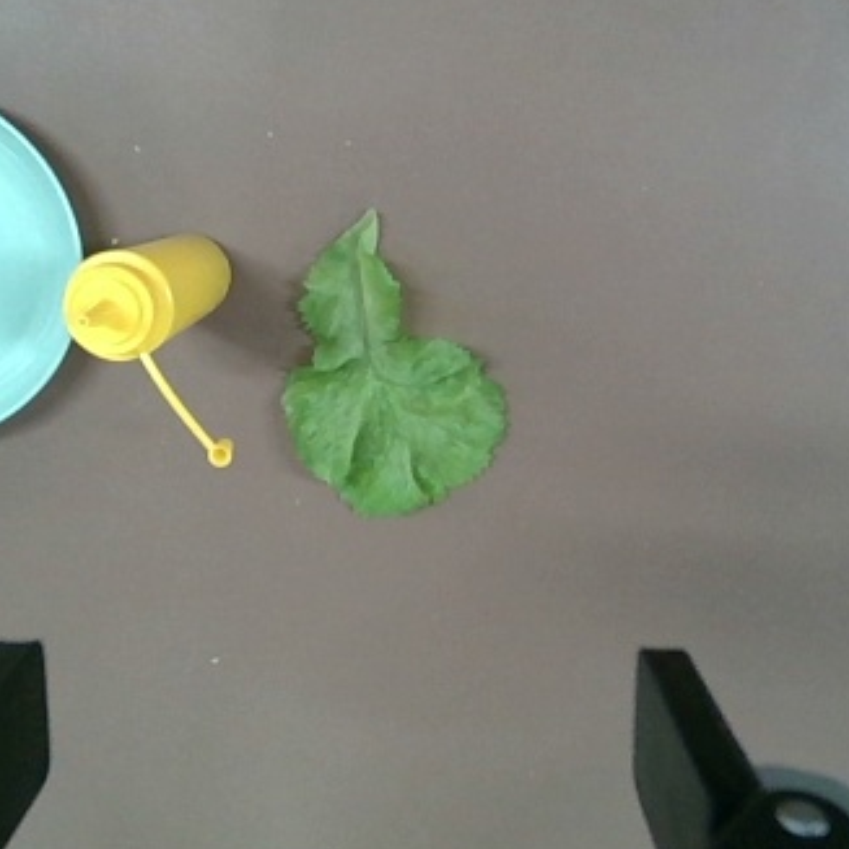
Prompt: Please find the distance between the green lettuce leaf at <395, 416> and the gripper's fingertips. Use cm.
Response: 40.2 centimetres

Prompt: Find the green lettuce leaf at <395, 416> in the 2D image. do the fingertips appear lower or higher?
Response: lower

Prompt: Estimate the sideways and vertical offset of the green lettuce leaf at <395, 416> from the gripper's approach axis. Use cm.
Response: right by 0.3 centimetres; down by 4.9 centimetres

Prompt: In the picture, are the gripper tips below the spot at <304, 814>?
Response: no

